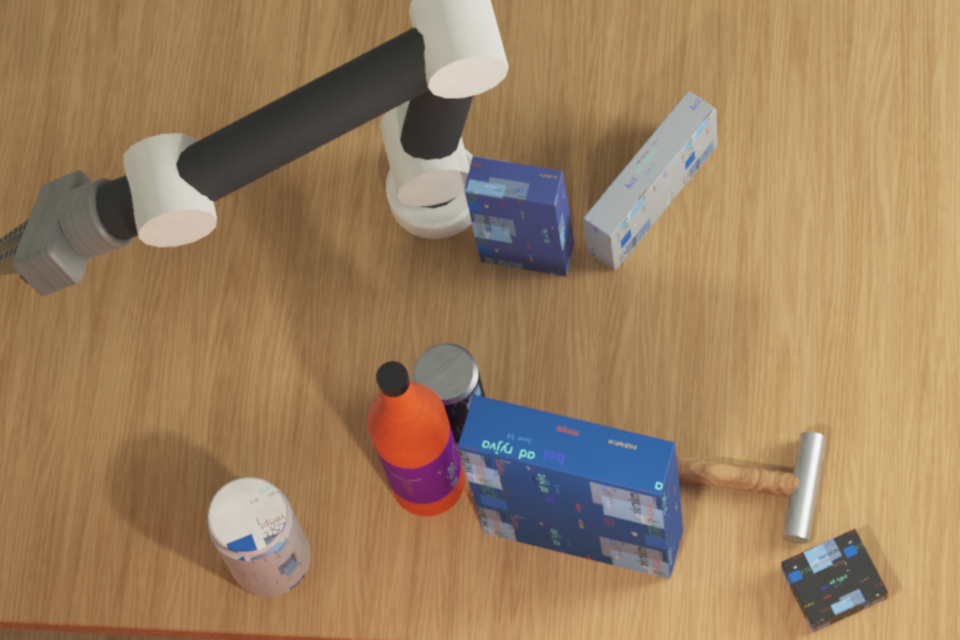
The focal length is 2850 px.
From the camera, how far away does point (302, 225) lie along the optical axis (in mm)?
3032

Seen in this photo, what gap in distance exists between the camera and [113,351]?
299.8cm

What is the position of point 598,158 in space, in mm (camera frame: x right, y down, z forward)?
(126, -172, 3029)

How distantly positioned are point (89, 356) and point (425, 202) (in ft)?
1.293

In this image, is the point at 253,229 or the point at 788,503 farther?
the point at 253,229

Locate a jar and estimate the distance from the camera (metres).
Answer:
(258, 536), 2.749 metres

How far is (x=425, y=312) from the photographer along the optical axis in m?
2.981

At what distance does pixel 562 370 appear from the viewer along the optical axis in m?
2.942

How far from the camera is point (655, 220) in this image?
9.819ft

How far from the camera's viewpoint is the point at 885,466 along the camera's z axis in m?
2.870

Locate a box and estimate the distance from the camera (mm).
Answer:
(834, 580), 2801 mm

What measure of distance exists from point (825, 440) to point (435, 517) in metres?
0.402

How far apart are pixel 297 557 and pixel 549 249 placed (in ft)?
1.344

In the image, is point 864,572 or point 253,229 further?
point 253,229

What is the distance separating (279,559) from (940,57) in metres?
0.894

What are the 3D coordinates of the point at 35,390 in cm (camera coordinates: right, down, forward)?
(-46.7, 7.4, 299.0)

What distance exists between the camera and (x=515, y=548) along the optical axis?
9.431 ft

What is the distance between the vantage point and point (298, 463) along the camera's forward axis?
2931 millimetres
